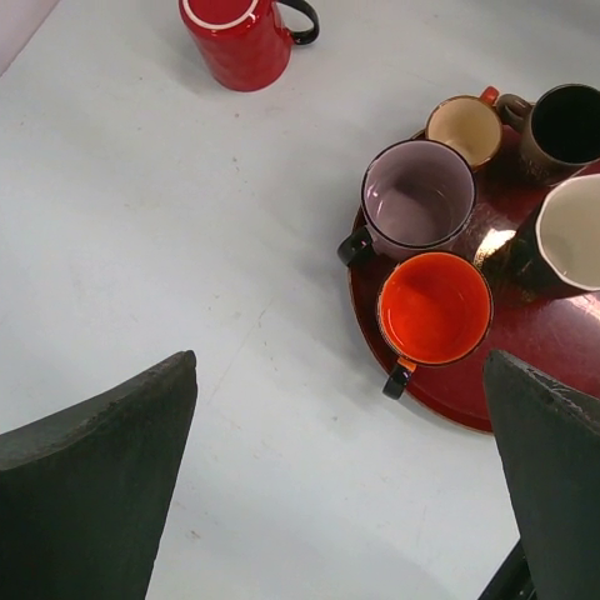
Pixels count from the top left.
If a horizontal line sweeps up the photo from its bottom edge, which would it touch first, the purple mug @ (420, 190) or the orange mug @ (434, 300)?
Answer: The orange mug
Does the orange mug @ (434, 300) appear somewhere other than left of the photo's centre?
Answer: Yes
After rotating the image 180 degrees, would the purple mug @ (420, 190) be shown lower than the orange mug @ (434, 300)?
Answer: Yes
